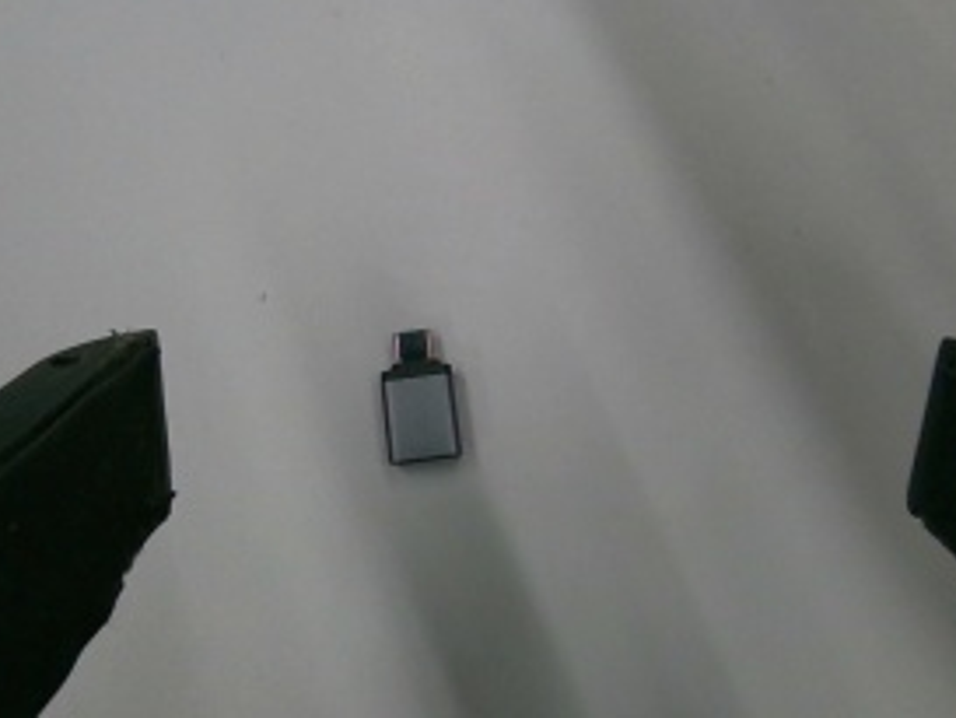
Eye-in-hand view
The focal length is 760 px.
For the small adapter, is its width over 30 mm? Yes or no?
No
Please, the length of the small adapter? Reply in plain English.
Maybe 26 mm.
